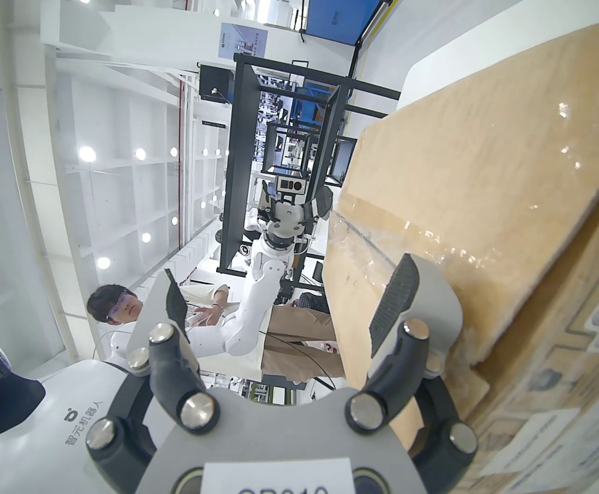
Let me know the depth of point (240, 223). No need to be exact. About 106 cm from the camera.
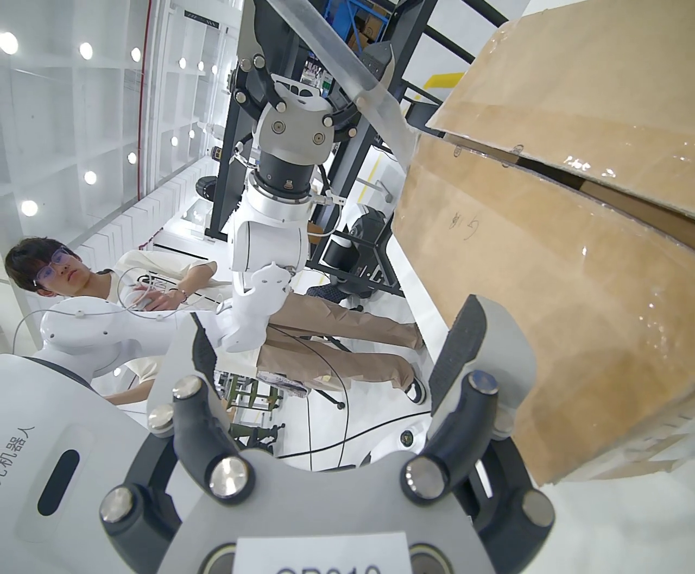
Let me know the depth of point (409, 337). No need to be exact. About 119 cm from the camera.
